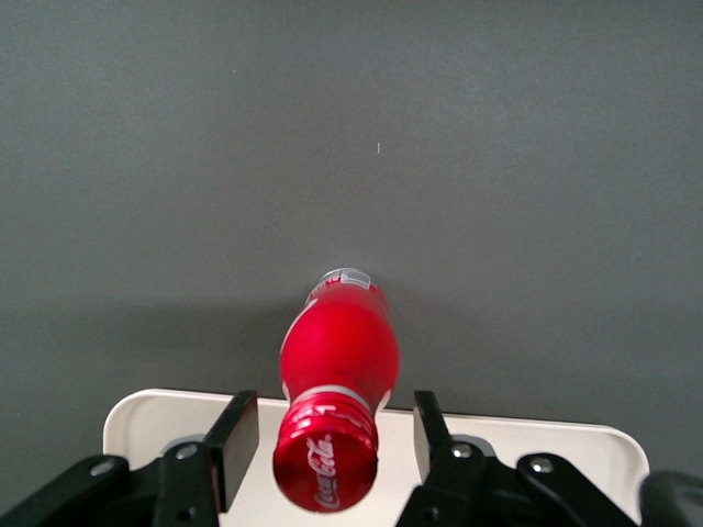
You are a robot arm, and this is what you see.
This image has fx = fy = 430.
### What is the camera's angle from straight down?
about 7 degrees

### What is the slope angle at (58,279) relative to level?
about 0 degrees

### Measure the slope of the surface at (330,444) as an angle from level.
about 1 degree

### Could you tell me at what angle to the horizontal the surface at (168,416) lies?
about 0 degrees

